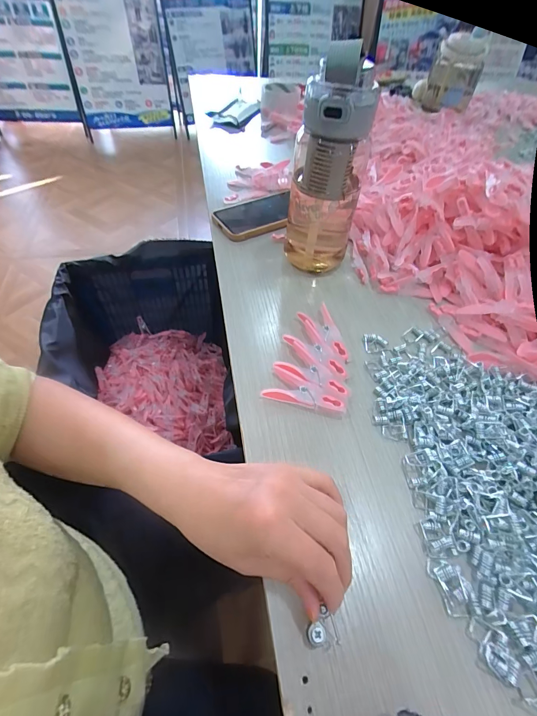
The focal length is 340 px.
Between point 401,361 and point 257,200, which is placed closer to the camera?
point 401,361

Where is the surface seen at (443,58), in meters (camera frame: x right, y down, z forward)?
(0.407, -0.698, 0.802)

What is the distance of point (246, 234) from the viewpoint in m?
0.495

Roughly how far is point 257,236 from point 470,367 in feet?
1.061

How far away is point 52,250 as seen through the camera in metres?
1.716

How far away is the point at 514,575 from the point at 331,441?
156mm

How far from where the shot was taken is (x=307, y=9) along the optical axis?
55.02 inches

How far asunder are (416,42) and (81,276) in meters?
1.537

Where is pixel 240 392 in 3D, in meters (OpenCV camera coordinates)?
(-0.028, 0.034, 0.336)

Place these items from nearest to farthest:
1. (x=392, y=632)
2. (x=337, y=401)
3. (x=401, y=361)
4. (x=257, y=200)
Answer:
(x=392, y=632) < (x=337, y=401) < (x=401, y=361) < (x=257, y=200)

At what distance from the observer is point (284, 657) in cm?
21.9

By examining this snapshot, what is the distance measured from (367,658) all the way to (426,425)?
17.9cm

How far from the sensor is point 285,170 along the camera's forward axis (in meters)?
0.587

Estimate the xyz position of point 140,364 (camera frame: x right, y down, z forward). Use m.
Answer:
(-0.377, 0.019, 1.013)

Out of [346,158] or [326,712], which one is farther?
[346,158]

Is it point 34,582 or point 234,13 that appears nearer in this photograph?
point 34,582

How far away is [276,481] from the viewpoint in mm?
232

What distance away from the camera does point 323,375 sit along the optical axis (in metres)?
0.341

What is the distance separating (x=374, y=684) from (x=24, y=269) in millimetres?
1839

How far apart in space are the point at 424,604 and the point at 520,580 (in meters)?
0.070

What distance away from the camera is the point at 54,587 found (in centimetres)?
21.2

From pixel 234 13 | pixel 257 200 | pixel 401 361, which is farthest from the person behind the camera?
pixel 234 13

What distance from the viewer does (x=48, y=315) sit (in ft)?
2.805
